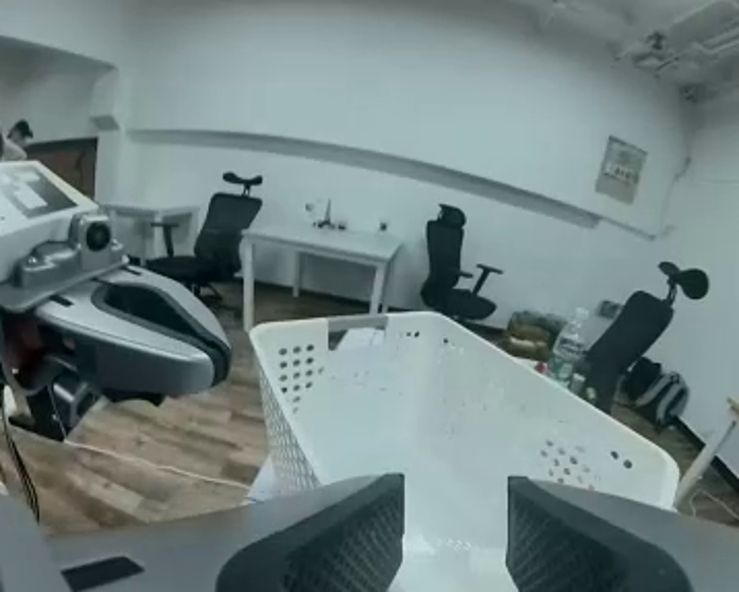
How far do you reckon the wooden floor @ x=168, y=419 is from pixel x=731, y=436? Answer null if you can't see it.
3.50 m
Depth of pixel x=504, y=275 from the viewer?
2.76 m
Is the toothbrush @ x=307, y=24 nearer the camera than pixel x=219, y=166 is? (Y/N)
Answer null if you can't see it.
null
Is it pixel x=254, y=304 or pixel x=552, y=151 that's closer to the camera?
pixel x=552, y=151
